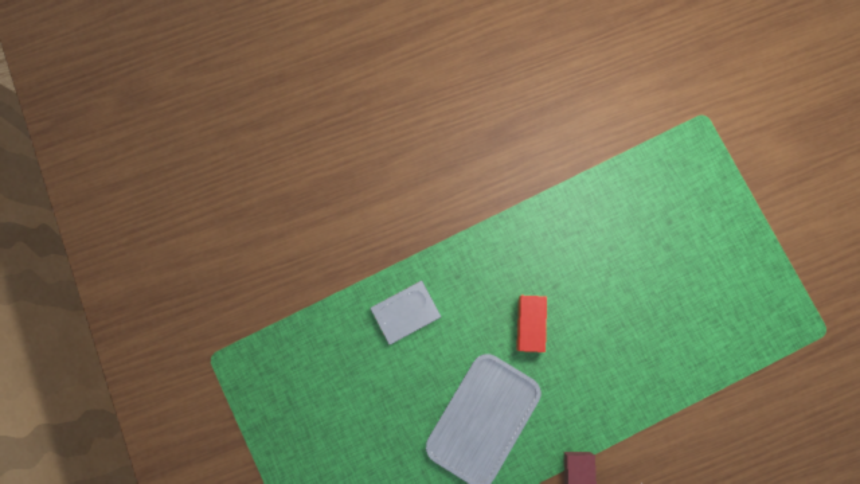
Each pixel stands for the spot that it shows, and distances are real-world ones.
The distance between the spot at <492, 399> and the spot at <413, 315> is 0.139 m.
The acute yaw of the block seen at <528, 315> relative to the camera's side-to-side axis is 87°.
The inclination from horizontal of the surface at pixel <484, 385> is 0°.
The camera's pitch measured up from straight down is 7°.
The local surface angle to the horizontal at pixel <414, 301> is 1°.
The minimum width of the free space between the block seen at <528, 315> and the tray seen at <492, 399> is 0.020 m.
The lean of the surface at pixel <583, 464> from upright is 90°.
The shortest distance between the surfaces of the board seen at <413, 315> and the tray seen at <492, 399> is 0.065 m.
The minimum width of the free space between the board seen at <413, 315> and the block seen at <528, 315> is 0.093 m.
